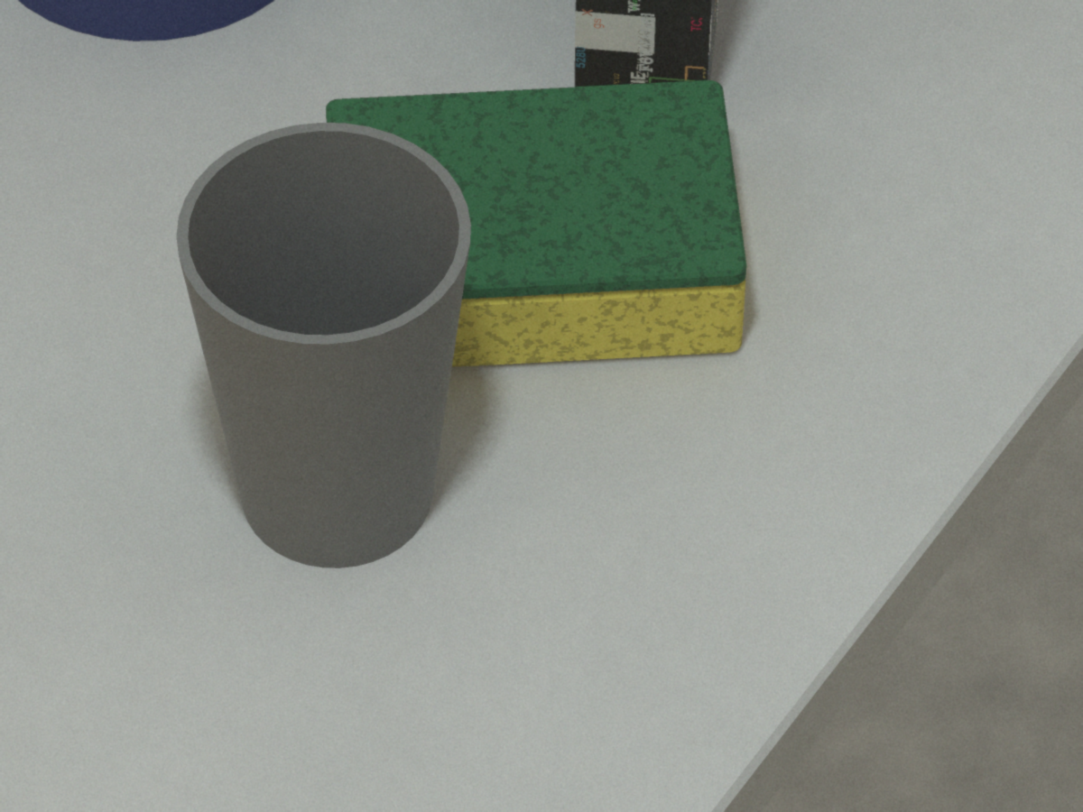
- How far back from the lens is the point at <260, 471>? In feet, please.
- Approximately 3.9 feet.
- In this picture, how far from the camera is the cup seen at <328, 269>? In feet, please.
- It's about 4.0 feet away.
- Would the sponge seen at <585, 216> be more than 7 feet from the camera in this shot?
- No
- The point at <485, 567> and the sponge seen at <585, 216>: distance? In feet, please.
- 0.3 feet
